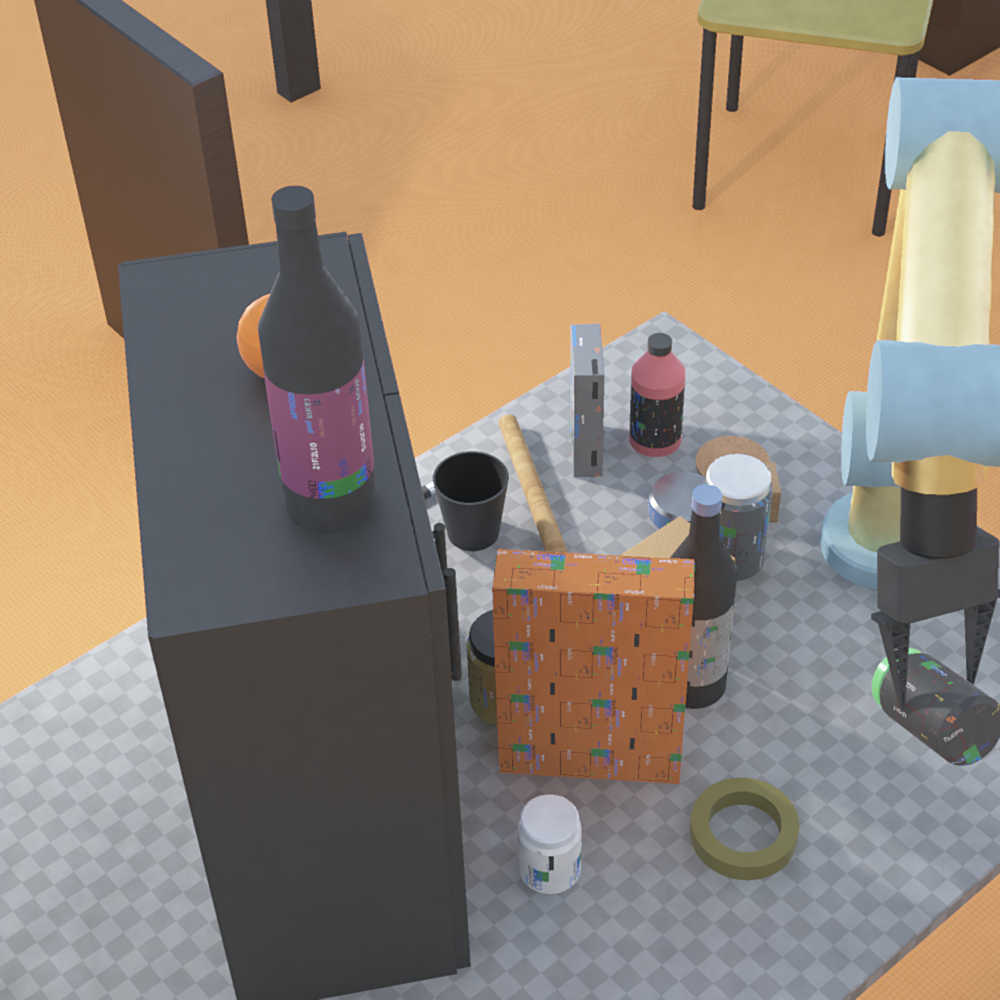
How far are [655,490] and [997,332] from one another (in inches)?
63.33

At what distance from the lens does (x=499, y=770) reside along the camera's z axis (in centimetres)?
200.4

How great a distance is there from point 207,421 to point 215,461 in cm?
5.1

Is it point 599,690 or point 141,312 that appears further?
point 599,690

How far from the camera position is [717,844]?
1.908 meters

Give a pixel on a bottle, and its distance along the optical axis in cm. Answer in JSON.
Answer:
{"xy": [315, 380], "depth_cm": 136.8}

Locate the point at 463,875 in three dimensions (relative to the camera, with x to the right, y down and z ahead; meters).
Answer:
(-0.034, 0.350, 1.723)

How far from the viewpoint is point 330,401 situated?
4.547ft

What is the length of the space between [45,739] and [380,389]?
2.308 feet

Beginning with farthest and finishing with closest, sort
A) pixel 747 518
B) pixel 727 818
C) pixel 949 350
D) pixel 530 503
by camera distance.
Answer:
pixel 530 503 → pixel 747 518 → pixel 727 818 → pixel 949 350

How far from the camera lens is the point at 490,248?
151.61 inches

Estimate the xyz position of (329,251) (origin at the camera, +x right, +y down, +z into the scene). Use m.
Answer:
(-0.160, -0.234, 1.742)

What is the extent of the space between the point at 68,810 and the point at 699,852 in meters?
0.674

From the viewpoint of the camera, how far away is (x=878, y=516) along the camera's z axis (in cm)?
213.5

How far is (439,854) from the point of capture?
1.686 m

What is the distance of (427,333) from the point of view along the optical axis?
366.4 centimetres

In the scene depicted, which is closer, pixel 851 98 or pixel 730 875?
pixel 730 875

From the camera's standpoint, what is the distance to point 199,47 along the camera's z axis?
442.7 cm
